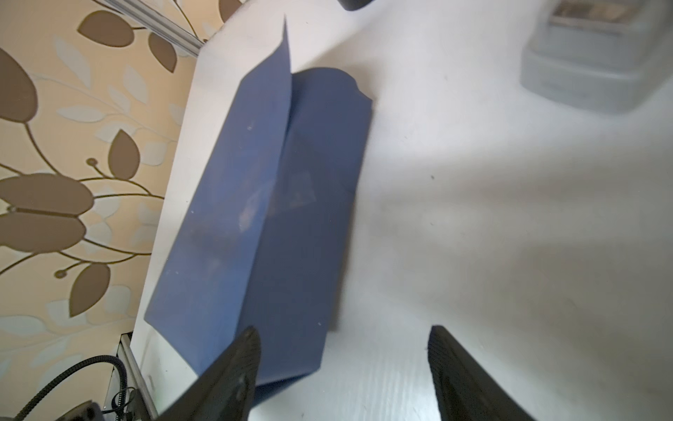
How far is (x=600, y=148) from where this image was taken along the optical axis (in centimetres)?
11.0

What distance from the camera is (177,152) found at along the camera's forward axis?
23.10 inches

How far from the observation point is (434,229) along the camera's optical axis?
5.99 inches

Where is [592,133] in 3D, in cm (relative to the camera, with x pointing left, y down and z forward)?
(-11.9, -3.2, 11.3)

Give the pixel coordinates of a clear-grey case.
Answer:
(597, 73)

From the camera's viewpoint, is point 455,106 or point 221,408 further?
point 455,106

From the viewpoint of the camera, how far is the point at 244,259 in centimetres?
14.0

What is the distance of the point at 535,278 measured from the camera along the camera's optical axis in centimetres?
11.7

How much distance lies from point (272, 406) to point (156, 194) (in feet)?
2.093

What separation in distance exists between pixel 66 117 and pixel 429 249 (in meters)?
0.775

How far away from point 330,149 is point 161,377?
0.481m

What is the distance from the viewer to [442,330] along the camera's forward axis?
88 millimetres

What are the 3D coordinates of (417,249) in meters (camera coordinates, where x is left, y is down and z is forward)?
(-0.049, 0.028, 0.157)

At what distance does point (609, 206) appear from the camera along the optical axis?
0.345 feet

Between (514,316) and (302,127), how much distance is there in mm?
159

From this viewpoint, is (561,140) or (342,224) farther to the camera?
(342,224)

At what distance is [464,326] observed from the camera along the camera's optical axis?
0.132m

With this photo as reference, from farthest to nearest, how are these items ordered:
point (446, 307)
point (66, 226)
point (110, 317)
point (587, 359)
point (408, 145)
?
point (110, 317), point (66, 226), point (408, 145), point (446, 307), point (587, 359)
